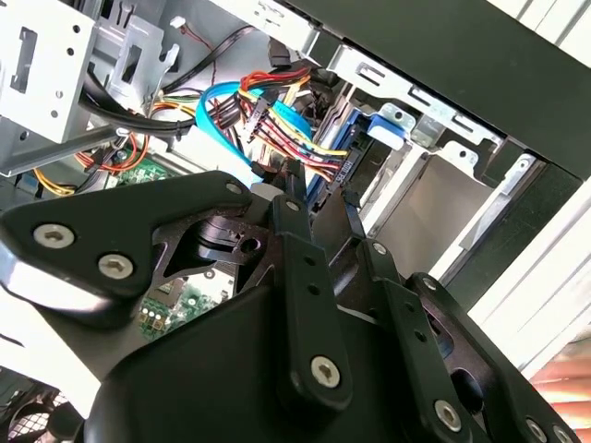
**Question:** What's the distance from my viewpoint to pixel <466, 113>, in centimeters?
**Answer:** 15.8

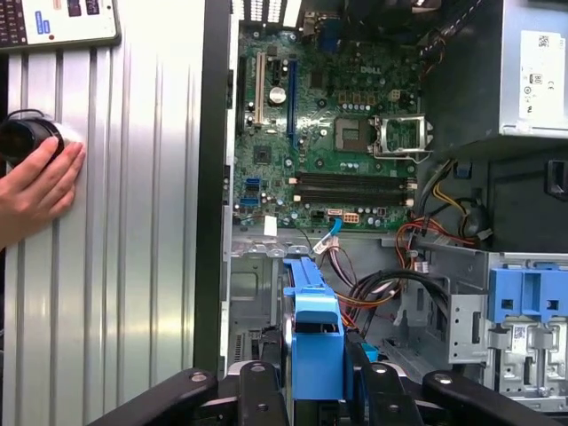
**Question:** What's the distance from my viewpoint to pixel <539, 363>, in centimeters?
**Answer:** 32.1

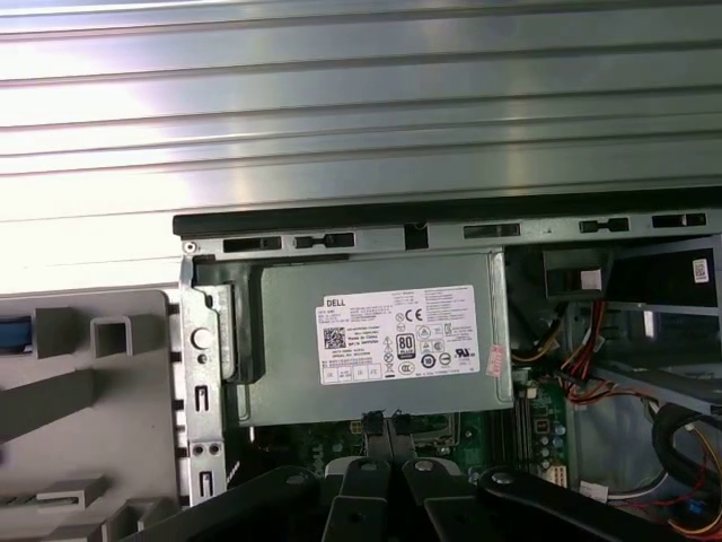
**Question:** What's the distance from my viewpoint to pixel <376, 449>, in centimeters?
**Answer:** 13.9

